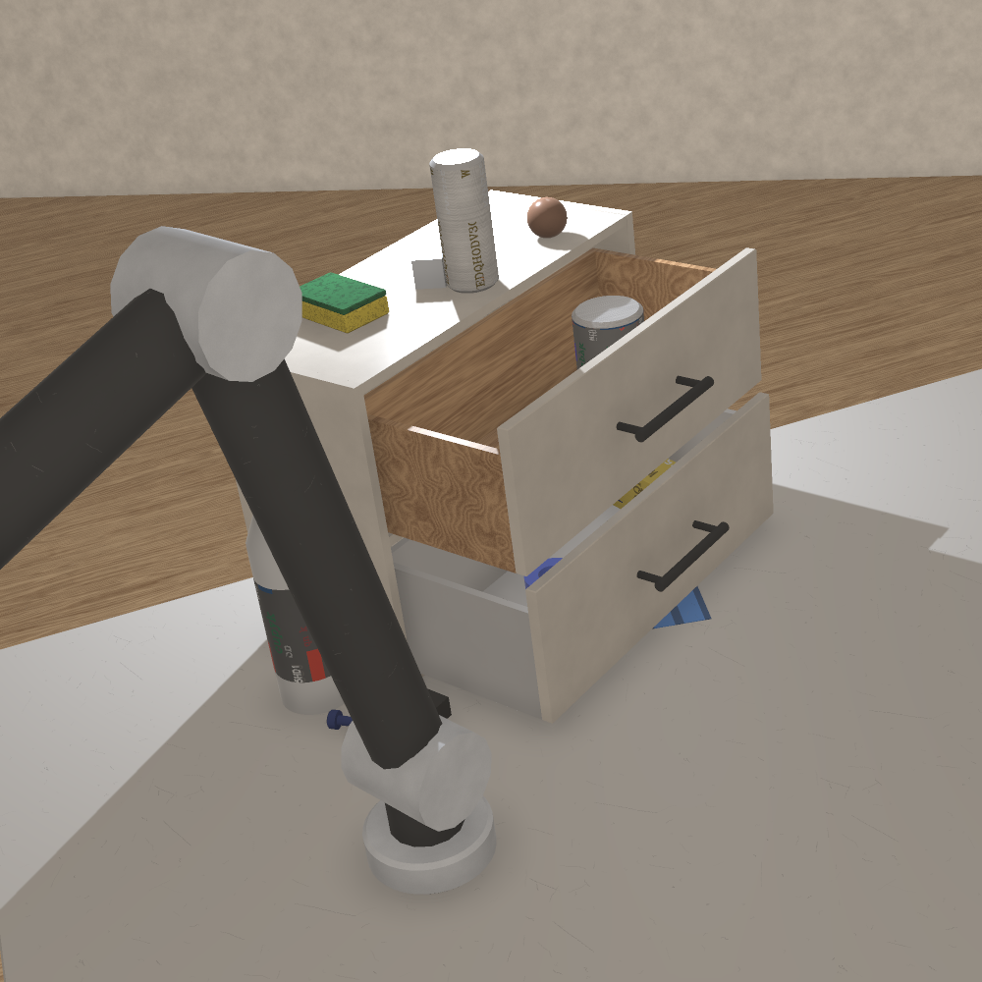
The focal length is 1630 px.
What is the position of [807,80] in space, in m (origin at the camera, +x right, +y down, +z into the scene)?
(0.895, -1.162, 4.615)

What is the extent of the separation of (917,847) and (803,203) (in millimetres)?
3460

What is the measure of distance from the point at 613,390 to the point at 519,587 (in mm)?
320

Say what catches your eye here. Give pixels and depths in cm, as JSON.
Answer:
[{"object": "can", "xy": [464, 220], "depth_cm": 158.4}, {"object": "block", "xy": [428, 268], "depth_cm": 163.8}]

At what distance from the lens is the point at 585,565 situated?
5.017 feet

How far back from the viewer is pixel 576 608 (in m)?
1.534

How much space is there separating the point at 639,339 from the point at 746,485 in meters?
0.296

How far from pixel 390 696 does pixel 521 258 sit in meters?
0.578

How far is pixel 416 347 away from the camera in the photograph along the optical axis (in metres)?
1.532

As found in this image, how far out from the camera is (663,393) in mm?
1587

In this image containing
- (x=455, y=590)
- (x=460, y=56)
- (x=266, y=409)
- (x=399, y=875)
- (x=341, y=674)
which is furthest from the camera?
(x=460, y=56)

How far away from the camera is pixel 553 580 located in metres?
1.490

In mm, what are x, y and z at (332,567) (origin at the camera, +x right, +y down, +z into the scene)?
(-117, 56, 1201)

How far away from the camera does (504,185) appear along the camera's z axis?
501.6 cm

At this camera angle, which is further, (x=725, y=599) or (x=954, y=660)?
(x=725, y=599)

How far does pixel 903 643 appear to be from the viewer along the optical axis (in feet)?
5.284

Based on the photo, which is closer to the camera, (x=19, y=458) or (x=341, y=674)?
(x=19, y=458)

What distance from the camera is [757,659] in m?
1.617
